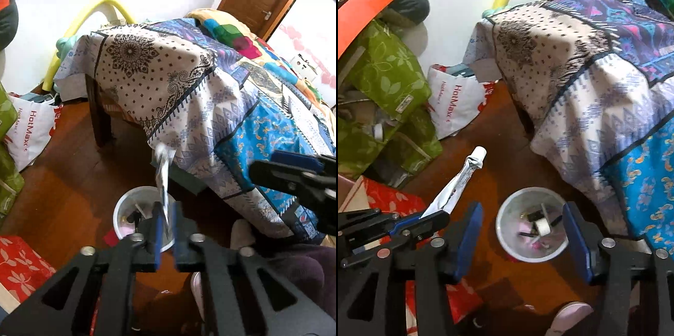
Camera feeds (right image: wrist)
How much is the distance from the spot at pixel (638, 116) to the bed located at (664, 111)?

about 3.8 centimeters

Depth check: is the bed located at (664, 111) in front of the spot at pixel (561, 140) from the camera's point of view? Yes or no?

yes

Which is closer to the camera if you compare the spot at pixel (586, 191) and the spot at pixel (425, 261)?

the spot at pixel (425, 261)

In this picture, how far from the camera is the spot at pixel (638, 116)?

about 16.8 centimeters

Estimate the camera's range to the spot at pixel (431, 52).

about 74.7 centimeters

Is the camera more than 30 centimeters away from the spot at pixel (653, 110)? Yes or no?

no

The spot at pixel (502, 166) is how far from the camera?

about 70.0 centimeters

